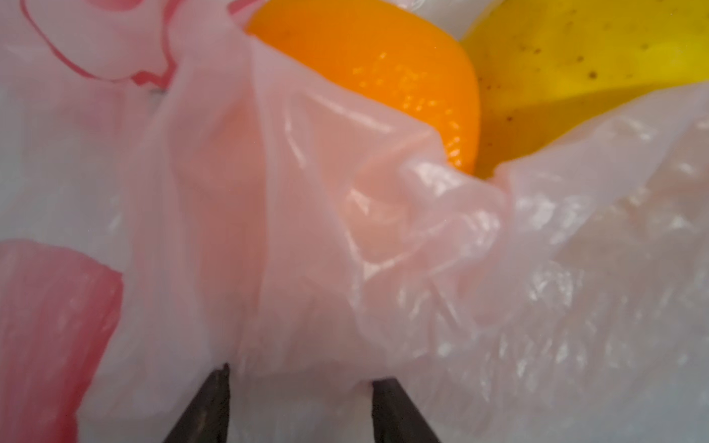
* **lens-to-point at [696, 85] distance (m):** 0.097
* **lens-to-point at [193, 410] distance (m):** 0.075
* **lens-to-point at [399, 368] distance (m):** 0.107
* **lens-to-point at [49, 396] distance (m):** 0.089
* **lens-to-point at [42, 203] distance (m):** 0.097
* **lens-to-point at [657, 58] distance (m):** 0.096
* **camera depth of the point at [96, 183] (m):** 0.102
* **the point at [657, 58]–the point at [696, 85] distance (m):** 0.011
